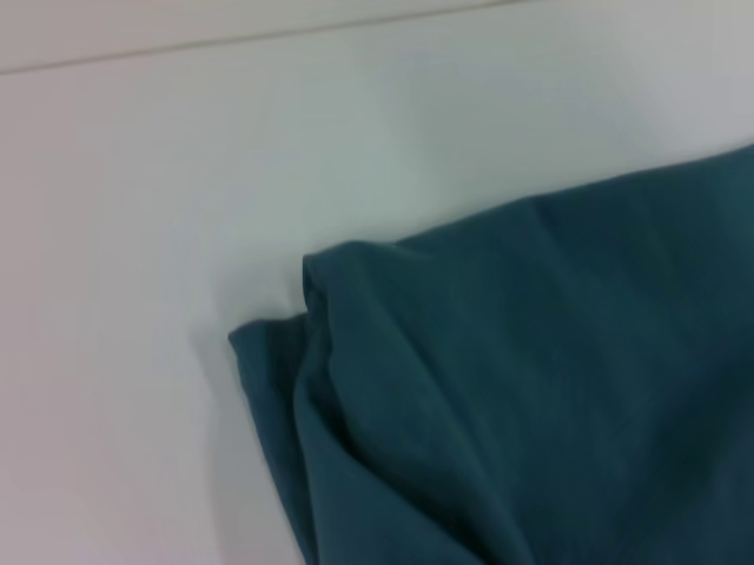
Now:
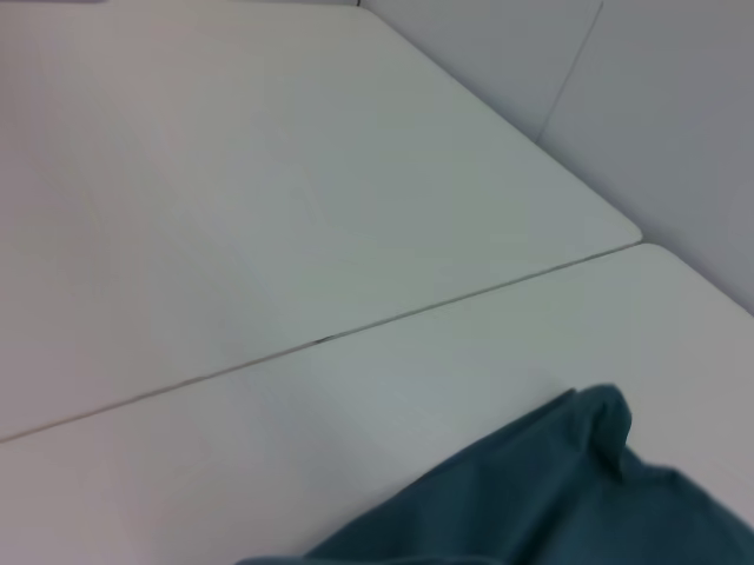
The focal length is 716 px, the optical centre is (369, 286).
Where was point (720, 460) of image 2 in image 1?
out of view
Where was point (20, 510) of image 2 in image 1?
[351, 116]
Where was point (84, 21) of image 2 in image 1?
out of view
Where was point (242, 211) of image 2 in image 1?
out of view
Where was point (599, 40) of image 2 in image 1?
out of view
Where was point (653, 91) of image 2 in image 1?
out of view
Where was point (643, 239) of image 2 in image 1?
out of view
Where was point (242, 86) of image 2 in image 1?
out of view
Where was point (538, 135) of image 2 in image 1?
out of view
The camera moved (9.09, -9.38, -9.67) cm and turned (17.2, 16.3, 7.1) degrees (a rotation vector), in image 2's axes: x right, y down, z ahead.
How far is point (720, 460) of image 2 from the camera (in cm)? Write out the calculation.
Match in image 1: out of view, so can't triangulate
Depth ≈ 57.4 cm
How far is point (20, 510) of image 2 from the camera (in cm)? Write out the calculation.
Match in image 1: (351, 116)
Lens distortion: small
With the camera's turn undone = (351, 116) rotated by (-17.2, -16.3, -7.1) degrees = (134, 349)
Shift in y = 349 − 510 = -161 px
Pixels from centre = 349 − 286 = 63 px
Depth = (focal length × move down − pixels from centre × move ahead) ÷ shift = (716 × (-9.38) − 63 × (-9.67)) ÷ (-161) = (-6716.08 − (-609.21)) ÷ (-161) = -6106.87 ÷ (-161) = 37.9 cm
